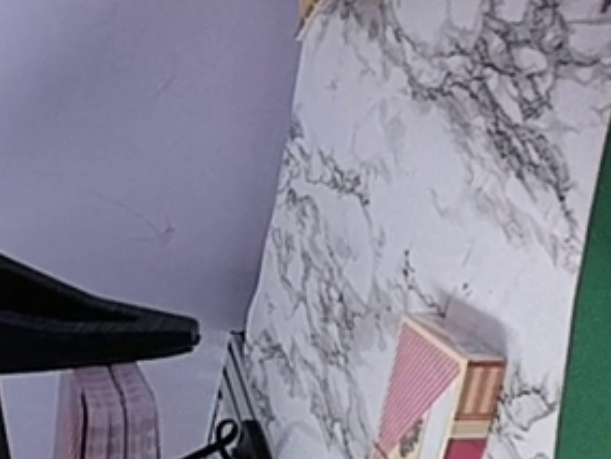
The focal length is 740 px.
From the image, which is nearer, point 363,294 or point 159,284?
point 363,294

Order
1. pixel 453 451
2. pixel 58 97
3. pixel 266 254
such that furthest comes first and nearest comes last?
pixel 266 254 > pixel 58 97 > pixel 453 451

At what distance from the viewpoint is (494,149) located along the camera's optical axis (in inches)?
12.68

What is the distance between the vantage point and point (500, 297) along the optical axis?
0.309 meters

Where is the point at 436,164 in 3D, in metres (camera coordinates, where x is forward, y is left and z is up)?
(0.370, -0.067, 0.032)

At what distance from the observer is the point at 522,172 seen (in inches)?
11.80

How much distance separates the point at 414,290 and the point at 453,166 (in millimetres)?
69

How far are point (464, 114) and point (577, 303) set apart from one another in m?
0.122

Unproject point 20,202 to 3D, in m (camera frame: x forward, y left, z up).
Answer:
(0.614, 0.250, 0.024)

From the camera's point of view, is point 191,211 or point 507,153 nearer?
point 507,153

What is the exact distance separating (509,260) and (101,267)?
0.450 m

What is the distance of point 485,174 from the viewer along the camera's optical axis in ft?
1.070

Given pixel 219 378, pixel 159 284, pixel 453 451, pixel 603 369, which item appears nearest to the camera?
pixel 603 369

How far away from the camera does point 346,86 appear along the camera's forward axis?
1.618 ft

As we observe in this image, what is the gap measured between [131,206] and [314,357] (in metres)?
0.238

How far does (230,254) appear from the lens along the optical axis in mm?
696

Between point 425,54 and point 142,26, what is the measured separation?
290mm

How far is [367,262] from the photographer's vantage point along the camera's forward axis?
44.1cm

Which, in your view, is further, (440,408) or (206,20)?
(206,20)

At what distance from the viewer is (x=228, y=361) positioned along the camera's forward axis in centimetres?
73.7

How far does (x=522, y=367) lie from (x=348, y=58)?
271 millimetres

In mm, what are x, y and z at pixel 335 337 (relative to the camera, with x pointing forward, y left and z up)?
(478, -20, -70)

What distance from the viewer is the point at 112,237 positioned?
654 mm
